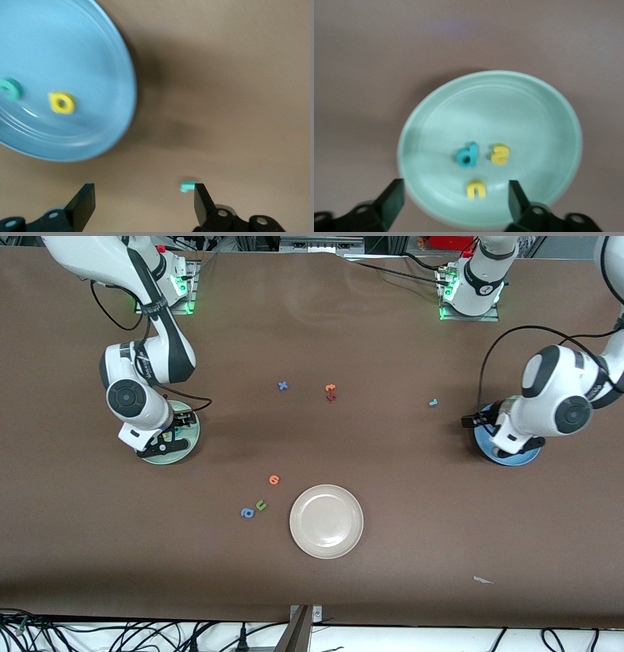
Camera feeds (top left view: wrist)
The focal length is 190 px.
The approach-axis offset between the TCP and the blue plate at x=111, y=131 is 6 cm.
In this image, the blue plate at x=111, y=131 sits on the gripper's left.
